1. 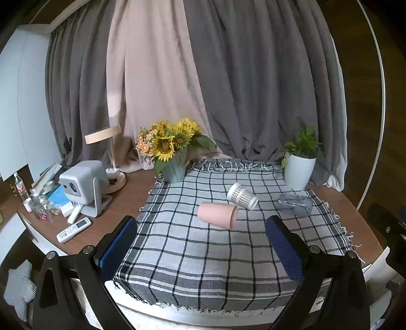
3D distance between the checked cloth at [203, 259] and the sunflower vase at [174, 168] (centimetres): 40.5
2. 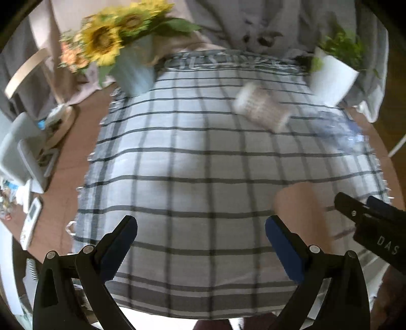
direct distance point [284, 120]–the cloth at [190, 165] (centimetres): 17.8
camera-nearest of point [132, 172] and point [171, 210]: point [171, 210]
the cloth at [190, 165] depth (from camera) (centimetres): 24.7
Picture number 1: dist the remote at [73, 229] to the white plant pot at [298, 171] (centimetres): 88.2
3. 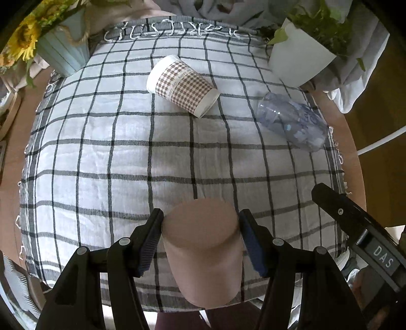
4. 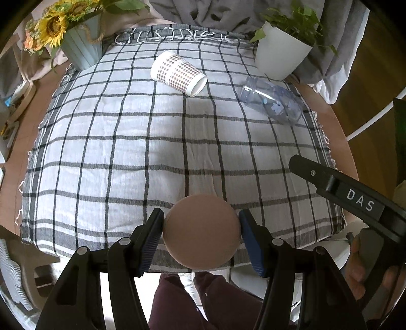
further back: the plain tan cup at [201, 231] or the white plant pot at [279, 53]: white plant pot
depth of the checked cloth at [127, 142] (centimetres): 23.0
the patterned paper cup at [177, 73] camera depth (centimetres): 23.3
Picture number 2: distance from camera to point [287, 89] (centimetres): 34.1
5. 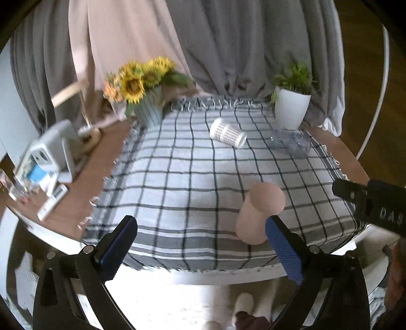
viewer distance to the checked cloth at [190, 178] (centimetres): 38.1
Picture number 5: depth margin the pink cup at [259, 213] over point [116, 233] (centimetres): 11.3
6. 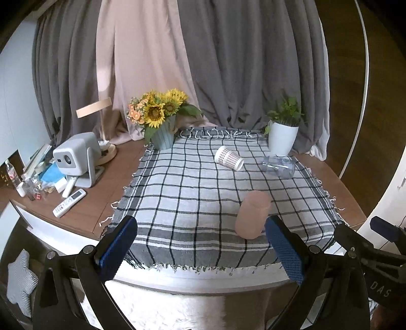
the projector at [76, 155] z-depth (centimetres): 40.2
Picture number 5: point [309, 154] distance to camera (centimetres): 41.1
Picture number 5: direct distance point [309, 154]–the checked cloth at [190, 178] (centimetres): 38.3
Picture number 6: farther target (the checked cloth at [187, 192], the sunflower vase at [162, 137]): sunflower vase
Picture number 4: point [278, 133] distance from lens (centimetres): 28.0
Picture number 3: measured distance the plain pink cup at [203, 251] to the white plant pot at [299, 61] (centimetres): 37.7
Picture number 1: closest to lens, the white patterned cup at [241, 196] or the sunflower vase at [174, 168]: white patterned cup
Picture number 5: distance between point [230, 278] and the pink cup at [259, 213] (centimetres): 39.2
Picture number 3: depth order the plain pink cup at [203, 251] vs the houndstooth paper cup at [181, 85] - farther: houndstooth paper cup
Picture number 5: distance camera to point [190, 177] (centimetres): 38.3
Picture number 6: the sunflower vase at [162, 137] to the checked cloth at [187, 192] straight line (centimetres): 32.0
